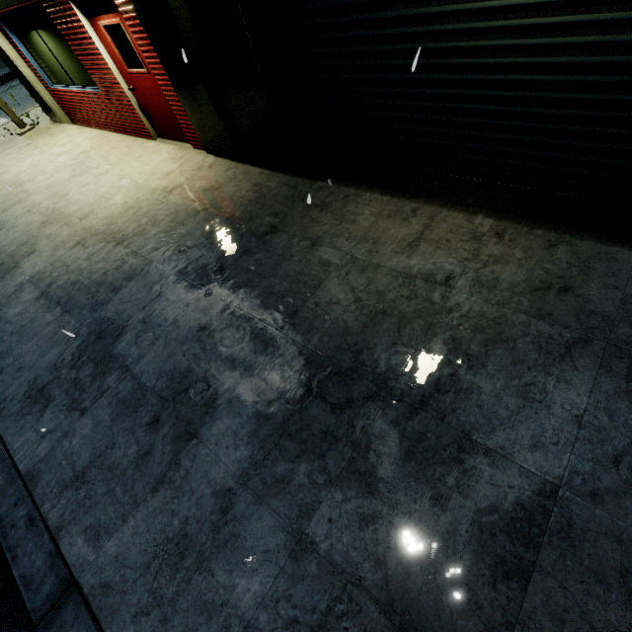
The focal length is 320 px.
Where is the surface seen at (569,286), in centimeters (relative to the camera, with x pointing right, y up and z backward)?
(230, 27, -288)

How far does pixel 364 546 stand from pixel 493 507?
0.89 meters

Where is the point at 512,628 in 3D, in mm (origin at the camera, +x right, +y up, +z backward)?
(1096, -1747, -1767)

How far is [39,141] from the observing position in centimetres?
917

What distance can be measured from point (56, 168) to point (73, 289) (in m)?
5.15

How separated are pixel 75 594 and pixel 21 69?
12.4 m

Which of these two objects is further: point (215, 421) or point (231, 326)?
point (231, 326)

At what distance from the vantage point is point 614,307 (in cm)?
268

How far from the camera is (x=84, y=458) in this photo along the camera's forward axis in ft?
9.72

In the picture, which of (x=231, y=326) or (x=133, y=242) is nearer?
(x=231, y=326)

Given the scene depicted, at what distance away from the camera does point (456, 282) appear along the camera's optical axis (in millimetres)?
3170

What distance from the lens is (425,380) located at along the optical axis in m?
2.67

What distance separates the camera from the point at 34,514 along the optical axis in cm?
273

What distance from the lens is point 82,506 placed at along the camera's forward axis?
8.88ft

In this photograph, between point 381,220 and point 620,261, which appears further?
point 381,220

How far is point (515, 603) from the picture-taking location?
1.82m

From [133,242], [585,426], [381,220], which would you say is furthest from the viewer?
[133,242]

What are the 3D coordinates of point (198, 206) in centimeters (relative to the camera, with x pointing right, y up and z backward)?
(-189, 176, -511)

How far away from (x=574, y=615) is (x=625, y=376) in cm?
161

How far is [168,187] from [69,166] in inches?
149

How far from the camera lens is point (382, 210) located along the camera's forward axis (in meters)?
4.05

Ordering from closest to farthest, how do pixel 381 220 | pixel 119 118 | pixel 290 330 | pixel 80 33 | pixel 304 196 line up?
pixel 290 330
pixel 381 220
pixel 304 196
pixel 80 33
pixel 119 118

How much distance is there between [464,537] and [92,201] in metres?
7.57
